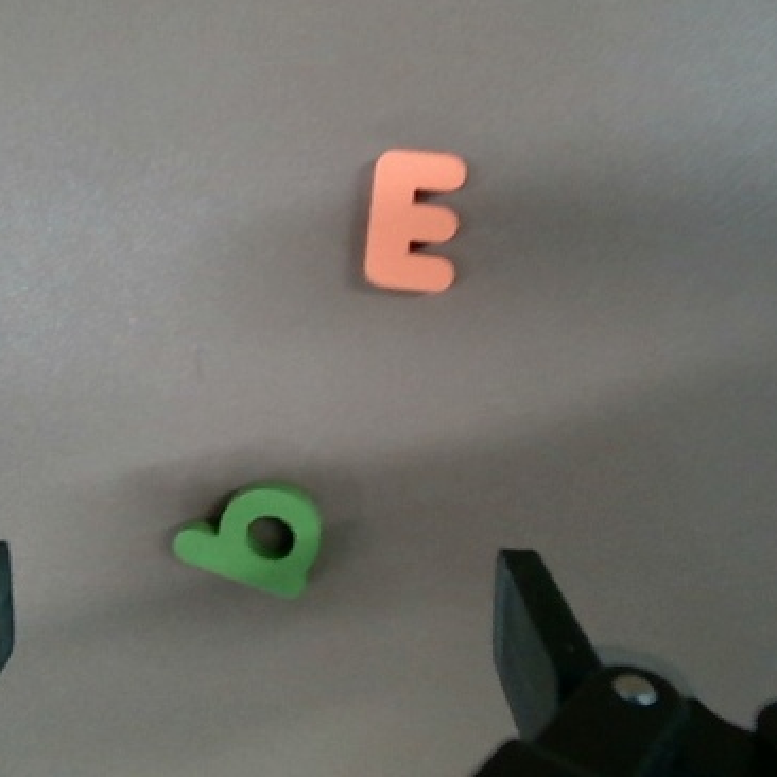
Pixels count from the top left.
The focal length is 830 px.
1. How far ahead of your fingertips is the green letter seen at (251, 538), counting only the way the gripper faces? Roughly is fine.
about 35mm
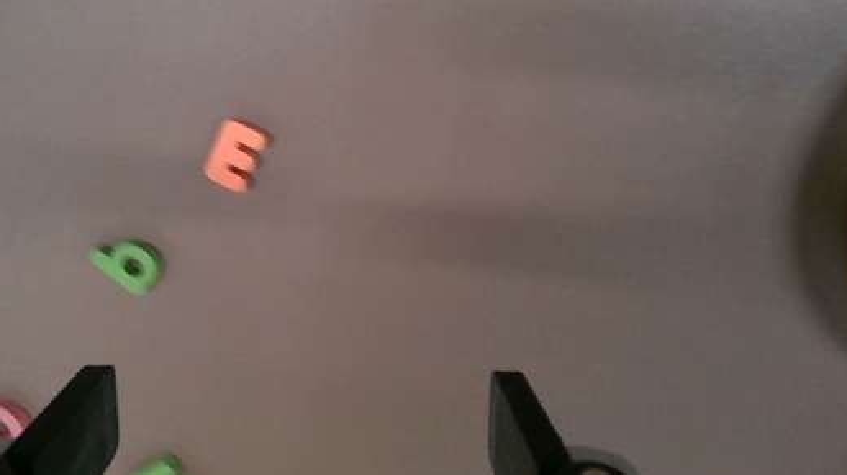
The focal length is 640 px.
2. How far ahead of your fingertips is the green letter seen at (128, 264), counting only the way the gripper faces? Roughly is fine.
about 161mm
